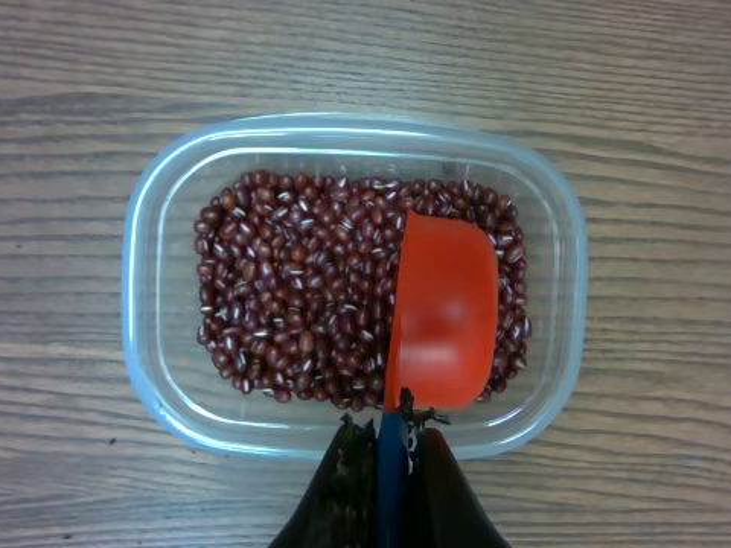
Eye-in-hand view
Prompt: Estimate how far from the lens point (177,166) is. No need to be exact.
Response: 167 millimeters

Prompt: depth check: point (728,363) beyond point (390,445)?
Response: yes

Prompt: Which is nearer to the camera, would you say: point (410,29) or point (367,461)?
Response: point (367,461)

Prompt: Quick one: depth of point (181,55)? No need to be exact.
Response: 237 millimeters

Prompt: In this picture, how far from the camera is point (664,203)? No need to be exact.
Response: 240 millimeters

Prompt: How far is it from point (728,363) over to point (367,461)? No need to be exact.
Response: 255 millimeters

